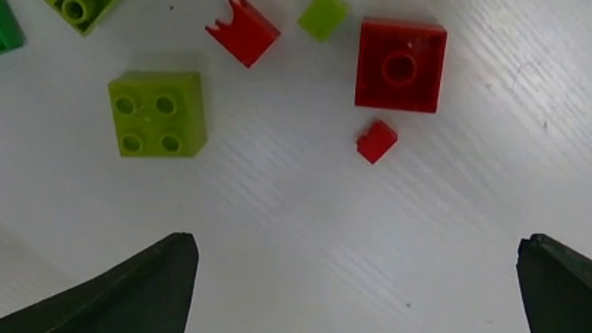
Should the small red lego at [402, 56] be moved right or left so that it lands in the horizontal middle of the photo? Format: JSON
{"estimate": "left"}
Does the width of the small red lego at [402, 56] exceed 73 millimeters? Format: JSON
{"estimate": false}
